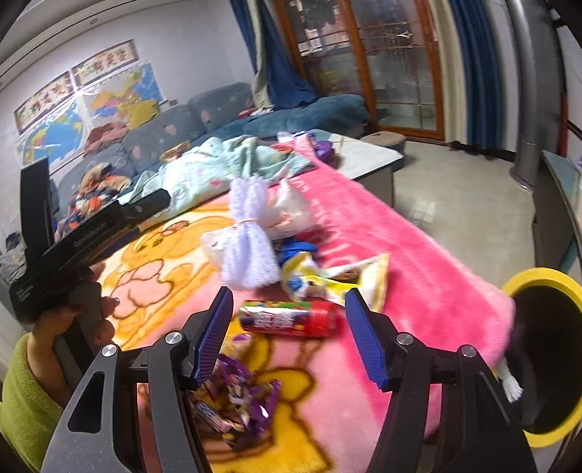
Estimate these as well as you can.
Camera distance of the spot at pixel (164,299) in meters? -> 0.30 m
The spot at pixel (164,154) is how far from the camera in meters? -> 0.84 m
Find the distance between the spot at pixel (333,38) and the camera. Measure in meters. -> 1.77 m
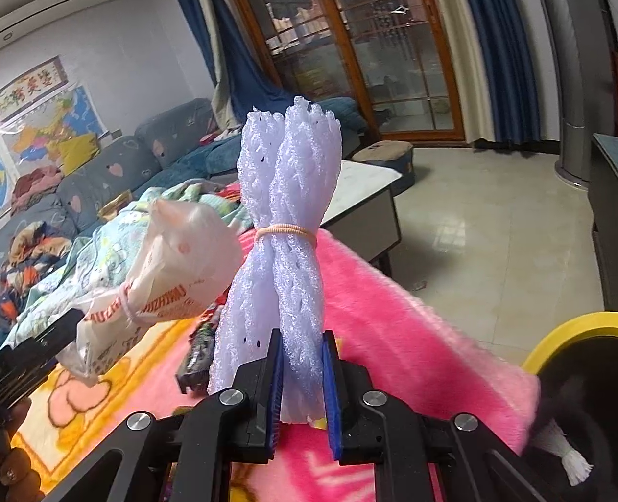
Camera distance of the spot at pixel (348,391) in meters? -> 0.08 m
The spot at pixel (543,235) is how far from the camera in meters? -> 0.98 m
Find the distance between the spot at pixel (502,227) and the camera. Measure in meters. -> 1.10 m
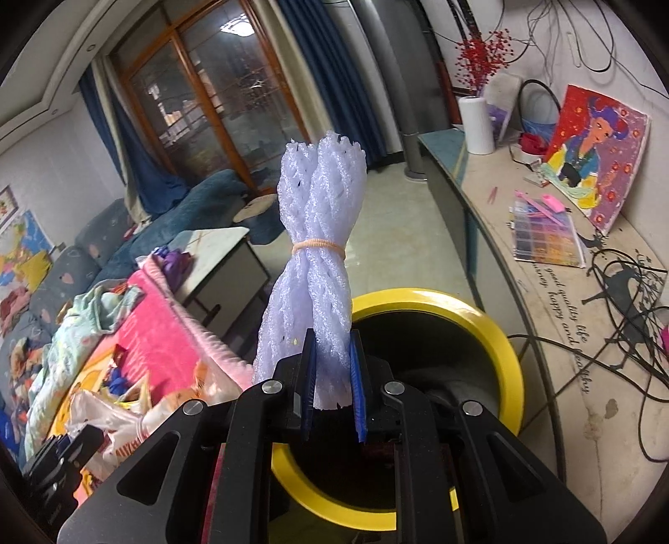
Camera distance of the spot at pixel (297,434) in meters? -> 0.06 m
The spot at pixel (294,265) is how far from the camera in meters? -> 0.13 m
Find the distance between the spot at pixel (332,179) and the camera. Measure in meters. -> 0.13 m
